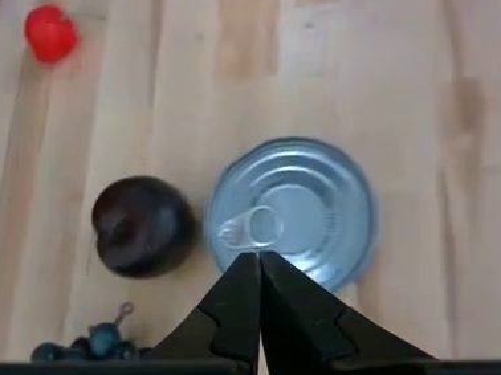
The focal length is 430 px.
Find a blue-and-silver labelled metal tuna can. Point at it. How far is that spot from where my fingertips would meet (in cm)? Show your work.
Where the fingertips would meet: at (266, 275), depth ≈ 10.9 cm
Blue-and-silver labelled metal tuna can: at (293, 206), depth ≈ 21.7 cm
Ahead = object depth − fingertip depth = 21.7 − 10.9 = 10.8 cm
Right of the fingertips ≈ 2.4 cm
Down from the fingertips ≈ -1.6 cm
Distance = √(ahead² + right² + down²) = √(10.8² + 2.4² + (-1.6)²) = 11.2 cm
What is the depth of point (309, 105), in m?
0.259
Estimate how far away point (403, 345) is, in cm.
6.3
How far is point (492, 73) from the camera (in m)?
0.231
